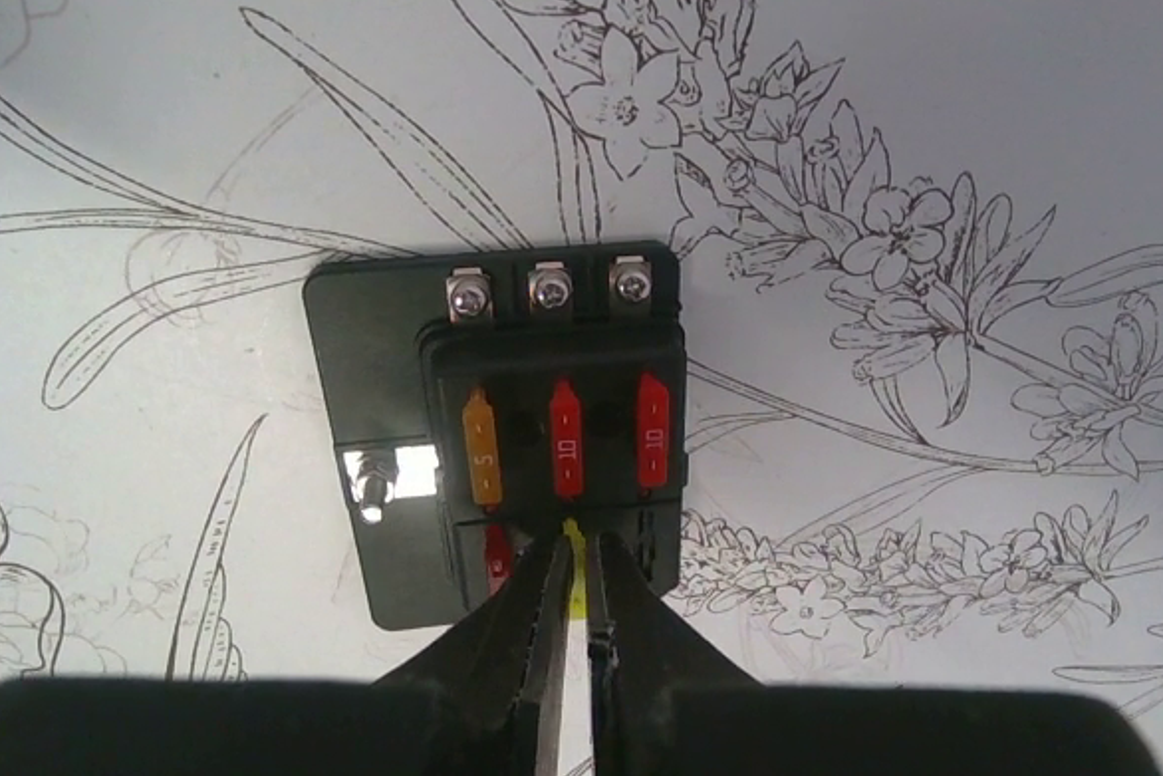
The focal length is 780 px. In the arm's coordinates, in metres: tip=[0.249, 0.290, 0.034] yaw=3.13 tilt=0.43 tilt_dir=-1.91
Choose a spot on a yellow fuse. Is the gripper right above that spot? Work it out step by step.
Yellow fuse: pixel (479, 415)
Going straight down, the gripper lands at: (553, 548)
Offset right in the image ≈ -0.012 m
Offset up in the image ≈ 0.027 m
Image right, in the arm's axes = (cos(yaw), sin(yaw)) = (cos(3.13), sin(3.13)) = (-1.000, 0.012)
Image up, in the arm's axes = (-sin(yaw), cos(yaw)) = (-0.012, -1.000)
Move = offset right · image right + offset up · image up = -0.012 · (-1.000, 0.012) + 0.027 · (-0.012, -1.000) = (0.012, -0.027) m
Goal = tip + move = (0.249, 0.290) + (0.012, -0.027) = (0.261, 0.263) m
Distance to move = √(0.012² + (-0.027)²) = 0.030 m
Lined up (within 0.02 m)? 0.030 ≥ 0.02, so no
